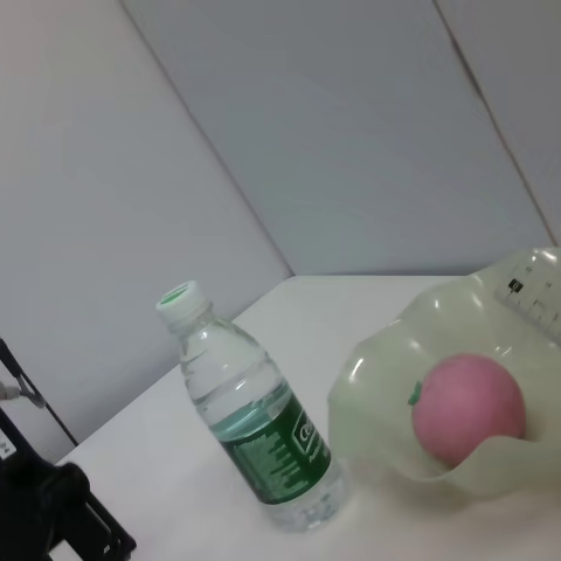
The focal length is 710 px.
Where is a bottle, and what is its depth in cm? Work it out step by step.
Pixel: (242, 396)
Opposite edges: (172, 291), (325, 520)
Apparent span = sqrt((325 - 172)^2 + (520 - 291)^2) = 275 px
True span ≈ 18.1 cm
Depth = focal length * true span / apparent span = 710 * 18.1 / 275 = 46.7 cm
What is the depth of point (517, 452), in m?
0.35
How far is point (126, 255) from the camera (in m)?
0.89
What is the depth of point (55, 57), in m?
0.84
